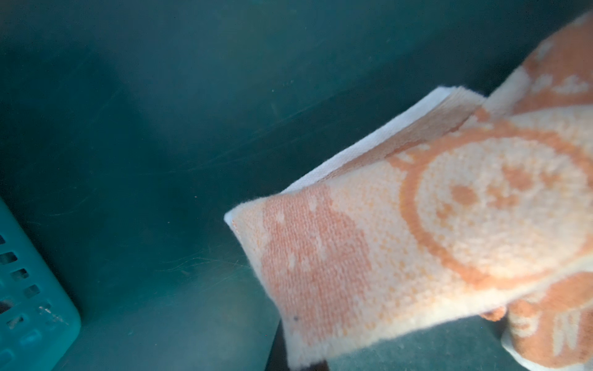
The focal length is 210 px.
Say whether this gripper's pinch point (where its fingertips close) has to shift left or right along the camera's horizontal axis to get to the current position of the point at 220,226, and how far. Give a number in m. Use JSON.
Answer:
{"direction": "left", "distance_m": 0.044}

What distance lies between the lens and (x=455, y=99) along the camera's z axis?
10.2cm

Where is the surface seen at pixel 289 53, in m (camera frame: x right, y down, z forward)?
(-0.002, -0.069, 0.106)

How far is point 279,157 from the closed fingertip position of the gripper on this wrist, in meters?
0.076

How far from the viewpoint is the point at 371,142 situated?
0.111 metres

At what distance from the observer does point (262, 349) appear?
145 millimetres

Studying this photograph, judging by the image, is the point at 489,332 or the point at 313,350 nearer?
the point at 313,350

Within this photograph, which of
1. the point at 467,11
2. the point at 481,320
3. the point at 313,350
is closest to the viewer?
the point at 313,350

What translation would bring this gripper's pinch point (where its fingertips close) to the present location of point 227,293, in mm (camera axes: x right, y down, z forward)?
(-43, 8, 43)

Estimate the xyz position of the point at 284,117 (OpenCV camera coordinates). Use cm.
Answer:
(-0.5, -4.0, 11.3)

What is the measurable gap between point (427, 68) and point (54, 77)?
0.652ft

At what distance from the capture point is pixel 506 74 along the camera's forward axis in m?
0.104

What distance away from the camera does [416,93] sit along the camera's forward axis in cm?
10.8

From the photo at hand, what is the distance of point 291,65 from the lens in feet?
0.353

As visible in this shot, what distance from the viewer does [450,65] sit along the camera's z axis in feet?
0.342

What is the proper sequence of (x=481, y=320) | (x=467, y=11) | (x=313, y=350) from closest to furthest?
(x=313, y=350)
(x=467, y=11)
(x=481, y=320)

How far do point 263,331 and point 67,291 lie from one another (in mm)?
138

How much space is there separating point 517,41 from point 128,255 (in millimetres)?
242

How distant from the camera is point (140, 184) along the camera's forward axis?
0.407ft

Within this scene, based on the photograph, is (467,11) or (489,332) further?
(489,332)

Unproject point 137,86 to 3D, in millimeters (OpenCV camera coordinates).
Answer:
(-85, -57, 113)

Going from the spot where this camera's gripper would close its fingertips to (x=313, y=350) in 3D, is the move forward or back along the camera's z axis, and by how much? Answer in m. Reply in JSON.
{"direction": "back", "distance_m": 0.020}

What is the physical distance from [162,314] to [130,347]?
0.038 meters

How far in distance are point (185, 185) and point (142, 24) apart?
0.259 ft

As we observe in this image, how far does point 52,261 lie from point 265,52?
0.604 feet

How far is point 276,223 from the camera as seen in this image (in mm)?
105
